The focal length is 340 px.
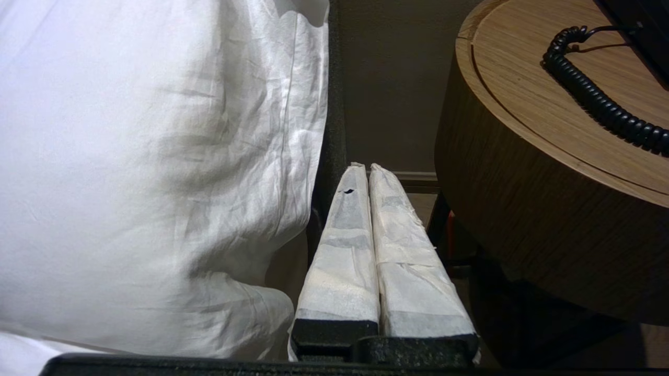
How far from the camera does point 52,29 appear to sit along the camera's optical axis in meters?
0.224

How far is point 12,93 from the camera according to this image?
203mm

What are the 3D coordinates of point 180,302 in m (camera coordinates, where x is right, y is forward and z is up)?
(-0.089, 0.191, -0.060)

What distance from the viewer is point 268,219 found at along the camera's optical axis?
25.3 cm

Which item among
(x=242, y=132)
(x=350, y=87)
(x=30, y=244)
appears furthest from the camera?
(x=350, y=87)

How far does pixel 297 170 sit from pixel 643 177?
0.849 feet

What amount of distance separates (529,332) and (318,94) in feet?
2.383

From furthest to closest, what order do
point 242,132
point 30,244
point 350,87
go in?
point 350,87, point 242,132, point 30,244

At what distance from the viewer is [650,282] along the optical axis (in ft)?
0.909

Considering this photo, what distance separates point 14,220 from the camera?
18.0 centimetres

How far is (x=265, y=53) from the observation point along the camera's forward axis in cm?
30.1

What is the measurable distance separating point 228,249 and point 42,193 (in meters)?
0.102

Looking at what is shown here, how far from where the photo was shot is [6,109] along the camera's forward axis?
7.84 inches

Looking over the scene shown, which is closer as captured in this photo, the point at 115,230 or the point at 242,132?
the point at 115,230

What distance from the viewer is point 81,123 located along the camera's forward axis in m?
0.197

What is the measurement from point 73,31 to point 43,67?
0.105 feet

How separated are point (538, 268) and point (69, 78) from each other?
16.07 inches

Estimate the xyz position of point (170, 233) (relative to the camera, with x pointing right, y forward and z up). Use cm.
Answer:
(-9.6, 19.3, -2.2)

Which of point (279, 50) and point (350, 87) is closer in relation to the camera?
point (279, 50)

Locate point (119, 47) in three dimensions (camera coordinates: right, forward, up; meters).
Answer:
(-0.143, 0.221, 0.096)

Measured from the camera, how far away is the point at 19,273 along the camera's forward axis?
0.586 ft

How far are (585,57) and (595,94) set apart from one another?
7.5 cm
